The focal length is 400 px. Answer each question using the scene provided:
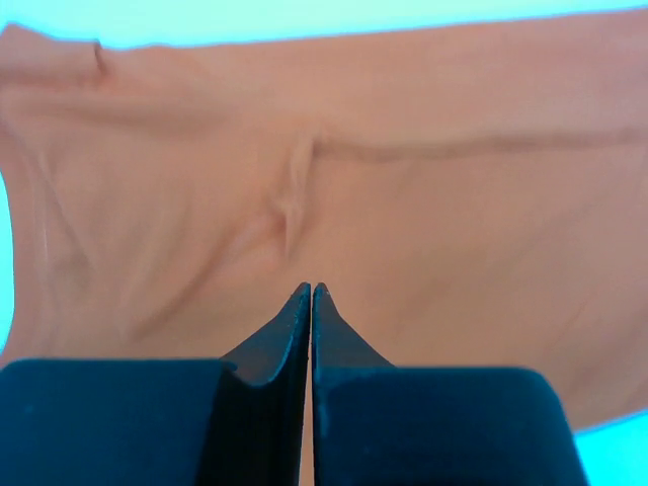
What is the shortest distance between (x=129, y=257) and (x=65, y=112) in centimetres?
11.2

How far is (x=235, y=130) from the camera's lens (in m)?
0.28

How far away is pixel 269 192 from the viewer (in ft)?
0.92

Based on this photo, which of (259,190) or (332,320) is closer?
(332,320)

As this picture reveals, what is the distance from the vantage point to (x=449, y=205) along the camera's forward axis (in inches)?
11.60

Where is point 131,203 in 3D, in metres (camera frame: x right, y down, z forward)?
(-0.138, -0.030, 0.270)

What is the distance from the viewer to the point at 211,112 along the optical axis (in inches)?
11.14

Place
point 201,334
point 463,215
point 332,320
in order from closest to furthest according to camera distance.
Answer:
point 332,320 → point 201,334 → point 463,215

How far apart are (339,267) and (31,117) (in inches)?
9.33

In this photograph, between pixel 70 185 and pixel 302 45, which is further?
pixel 302 45

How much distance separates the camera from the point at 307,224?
28.2cm

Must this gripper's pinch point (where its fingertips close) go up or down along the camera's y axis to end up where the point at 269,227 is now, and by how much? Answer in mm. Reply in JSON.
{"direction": "up", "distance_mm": 38}

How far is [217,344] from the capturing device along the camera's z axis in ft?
0.30

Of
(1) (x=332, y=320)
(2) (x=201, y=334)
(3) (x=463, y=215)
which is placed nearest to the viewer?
(1) (x=332, y=320)

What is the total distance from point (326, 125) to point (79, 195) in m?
0.18

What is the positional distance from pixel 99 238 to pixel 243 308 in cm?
10.8

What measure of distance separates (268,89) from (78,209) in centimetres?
15.7

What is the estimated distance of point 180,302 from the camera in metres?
0.27

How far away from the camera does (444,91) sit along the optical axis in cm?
30.4

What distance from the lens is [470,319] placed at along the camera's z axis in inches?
11.29

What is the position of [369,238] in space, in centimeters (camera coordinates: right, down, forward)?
(2.8, -0.6, 28.5)

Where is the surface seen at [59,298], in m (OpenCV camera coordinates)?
(-0.180, 0.034, 0.259)

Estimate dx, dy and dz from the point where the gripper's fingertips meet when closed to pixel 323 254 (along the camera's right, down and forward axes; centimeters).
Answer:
(0.3, -1.8, 13.2)

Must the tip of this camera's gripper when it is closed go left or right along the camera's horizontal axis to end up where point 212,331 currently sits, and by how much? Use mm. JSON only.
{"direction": "left", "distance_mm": 72}

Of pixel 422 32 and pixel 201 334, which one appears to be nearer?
pixel 201 334

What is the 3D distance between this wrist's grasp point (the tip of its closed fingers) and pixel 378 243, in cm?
14.6

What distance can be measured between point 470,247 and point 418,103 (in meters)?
0.12
